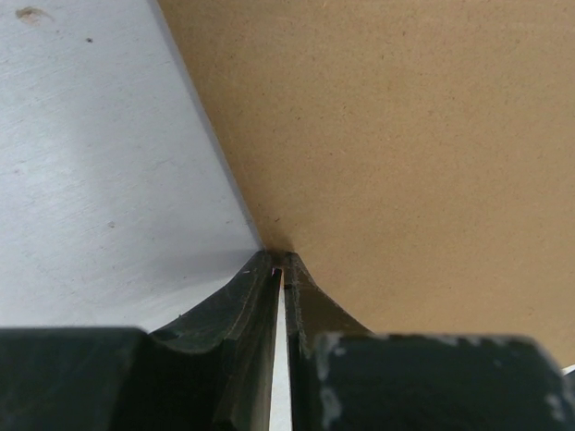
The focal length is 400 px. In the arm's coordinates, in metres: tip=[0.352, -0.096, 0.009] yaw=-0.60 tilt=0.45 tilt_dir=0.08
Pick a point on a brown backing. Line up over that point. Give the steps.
Brown backing: pixel (450, 121)
Spot straight below the gripper: (278, 259)
Offset right in the picture ≈ 0.060 m
Offset up in the picture ≈ 0.048 m
Picture right, in the arm's axes = (cos(yaw), sin(yaw)) = (cos(-0.60), sin(-0.60)) = (0.825, -0.565)
Picture up, in the arm's axes = (-sin(yaw), cos(yaw)) = (0.565, 0.825)
Move = offset right × picture right + offset up × picture up = 0.060 × (0.825, -0.565) + 0.048 × (0.565, 0.825) = (0.077, 0.006) m
Goal = tip + move = (0.352, -0.096) + (0.077, 0.006) = (0.429, -0.090) m
Length of the move = √(0.077² + 0.006²) = 0.077 m
Already lined up (within 0.02 m)? 0.077 ≥ 0.02, so no
